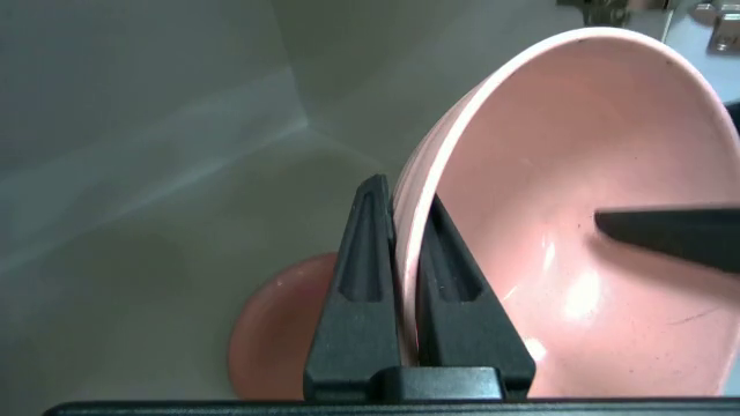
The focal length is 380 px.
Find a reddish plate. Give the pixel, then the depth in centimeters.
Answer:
(278, 325), 35.9 centimeters

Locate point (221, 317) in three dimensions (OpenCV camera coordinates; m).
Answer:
(-0.157, 0.103, 0.396)

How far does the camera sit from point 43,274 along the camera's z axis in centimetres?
46.6

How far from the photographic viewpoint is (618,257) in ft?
0.564

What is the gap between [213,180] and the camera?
59.1 cm

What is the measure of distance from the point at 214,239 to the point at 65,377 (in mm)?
198

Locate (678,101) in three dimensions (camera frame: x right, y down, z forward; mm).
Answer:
(105, -40, 132)

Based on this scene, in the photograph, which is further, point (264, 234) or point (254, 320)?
point (264, 234)

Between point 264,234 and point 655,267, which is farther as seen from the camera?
point 264,234

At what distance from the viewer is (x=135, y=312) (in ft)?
1.337

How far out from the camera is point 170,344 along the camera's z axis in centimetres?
37.6

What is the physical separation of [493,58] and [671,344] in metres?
0.261

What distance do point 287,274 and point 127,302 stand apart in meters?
0.193

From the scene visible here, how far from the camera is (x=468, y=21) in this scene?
13.17 inches

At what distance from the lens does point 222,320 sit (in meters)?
0.392

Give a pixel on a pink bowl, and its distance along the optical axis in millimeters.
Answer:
[579,231], 177 millimeters

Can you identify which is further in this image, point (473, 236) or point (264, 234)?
point (264, 234)

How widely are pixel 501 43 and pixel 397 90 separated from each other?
0.155 metres

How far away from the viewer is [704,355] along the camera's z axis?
0.144 m
